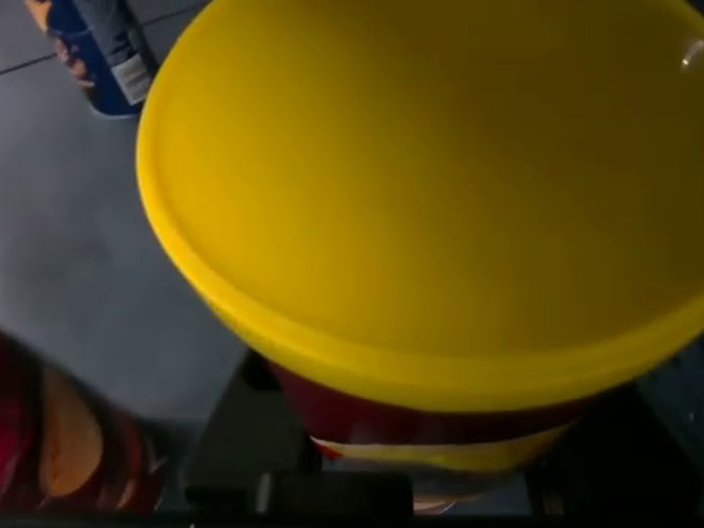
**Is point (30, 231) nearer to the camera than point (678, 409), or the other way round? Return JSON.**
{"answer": "point (678, 409)"}

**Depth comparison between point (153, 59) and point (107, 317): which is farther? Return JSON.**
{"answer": "point (153, 59)"}

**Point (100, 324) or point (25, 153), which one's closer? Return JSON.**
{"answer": "point (100, 324)"}

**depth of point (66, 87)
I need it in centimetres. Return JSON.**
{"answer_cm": 42.6}

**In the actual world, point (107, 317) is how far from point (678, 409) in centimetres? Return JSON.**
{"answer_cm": 31.0}

